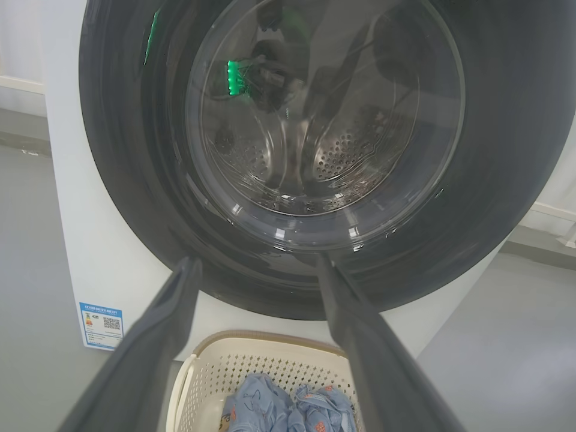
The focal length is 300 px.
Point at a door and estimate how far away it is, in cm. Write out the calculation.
Location: (123, 149)
Endpoints: (93, 160), (557, 160)
Apparent size = 557 - 93 = 464 px
Actual size ≈ 46.1 cm
Depth = focal length * actual size / apparent size = 300 * 46.1 / 464 = 29.8 cm
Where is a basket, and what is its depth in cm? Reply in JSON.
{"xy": [207, 371], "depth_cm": 46.1}
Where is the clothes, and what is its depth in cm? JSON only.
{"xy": [279, 411], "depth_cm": 43.7}
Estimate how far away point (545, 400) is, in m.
0.62
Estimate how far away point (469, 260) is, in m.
0.34
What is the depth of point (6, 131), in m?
1.02
